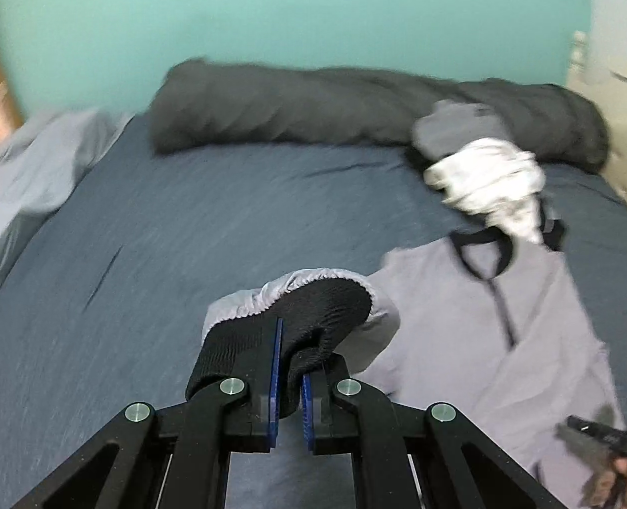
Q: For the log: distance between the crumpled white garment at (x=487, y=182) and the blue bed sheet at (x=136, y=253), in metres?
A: 0.798 m.
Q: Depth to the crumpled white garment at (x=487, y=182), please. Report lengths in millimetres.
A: 628 mm.
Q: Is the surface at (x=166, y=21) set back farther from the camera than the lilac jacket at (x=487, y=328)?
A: Yes.
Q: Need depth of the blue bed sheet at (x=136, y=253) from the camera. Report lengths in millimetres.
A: 565 mm.
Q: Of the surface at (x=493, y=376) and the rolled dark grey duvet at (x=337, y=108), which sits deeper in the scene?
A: The rolled dark grey duvet at (x=337, y=108).
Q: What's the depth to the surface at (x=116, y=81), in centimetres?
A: 90.1 cm.
